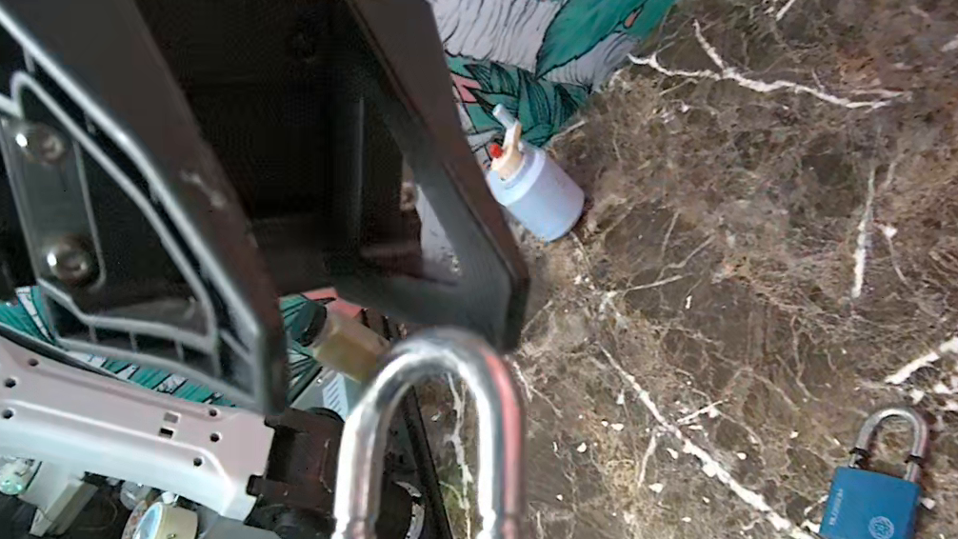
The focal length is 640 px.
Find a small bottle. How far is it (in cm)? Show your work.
Pixel: (532, 186)
Edge pixels: (493, 146), (572, 228)
Size in the image = sqrt((572 - 493)^2 + (228 - 146)^2) = 114 px
Physical size ≈ 9.5 cm
Distance = focal length * physical size / size in the image = 640 * 9.5 / 114 = 53.3 cm
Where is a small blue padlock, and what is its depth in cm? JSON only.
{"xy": [869, 515], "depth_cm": 30.5}
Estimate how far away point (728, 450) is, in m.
0.38
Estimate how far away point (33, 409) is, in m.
0.39
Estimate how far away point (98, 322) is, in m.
0.11
